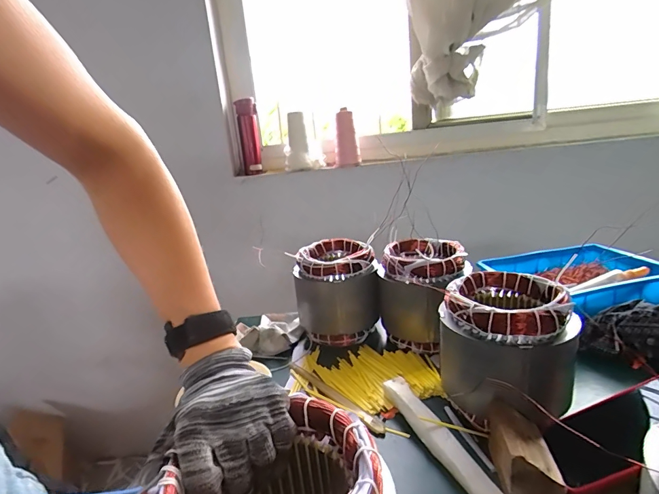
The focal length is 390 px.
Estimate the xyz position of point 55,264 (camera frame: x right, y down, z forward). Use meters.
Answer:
(-0.902, 0.057, 1.268)

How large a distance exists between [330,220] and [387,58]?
0.502m

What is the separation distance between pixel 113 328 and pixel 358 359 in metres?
1.057

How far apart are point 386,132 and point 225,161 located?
0.533m

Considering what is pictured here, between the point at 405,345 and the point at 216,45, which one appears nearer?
the point at 405,345

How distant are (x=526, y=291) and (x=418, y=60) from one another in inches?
29.69

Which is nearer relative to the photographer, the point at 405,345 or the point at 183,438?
the point at 183,438

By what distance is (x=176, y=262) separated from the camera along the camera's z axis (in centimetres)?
33.5

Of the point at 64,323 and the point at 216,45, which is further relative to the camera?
the point at 64,323

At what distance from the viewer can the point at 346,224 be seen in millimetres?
1144

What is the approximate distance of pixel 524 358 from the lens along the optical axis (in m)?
0.410

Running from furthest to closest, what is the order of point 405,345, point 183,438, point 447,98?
point 447,98 > point 405,345 > point 183,438

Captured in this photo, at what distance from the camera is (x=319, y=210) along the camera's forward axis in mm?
1169

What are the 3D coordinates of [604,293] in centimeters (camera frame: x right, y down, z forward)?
(45.4, 7.7, 63.5)

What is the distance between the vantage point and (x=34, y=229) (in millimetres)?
1230

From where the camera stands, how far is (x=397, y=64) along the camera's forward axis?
109.8 centimetres

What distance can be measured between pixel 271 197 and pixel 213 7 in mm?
543

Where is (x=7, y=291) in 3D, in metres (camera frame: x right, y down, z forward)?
(-1.017, 0.141, 1.219)

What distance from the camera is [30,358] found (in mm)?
1225

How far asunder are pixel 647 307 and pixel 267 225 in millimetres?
941

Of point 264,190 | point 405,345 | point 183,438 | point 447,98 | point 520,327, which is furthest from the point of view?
point 264,190

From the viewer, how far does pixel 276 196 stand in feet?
3.917

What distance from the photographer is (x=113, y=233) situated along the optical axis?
0.335 metres
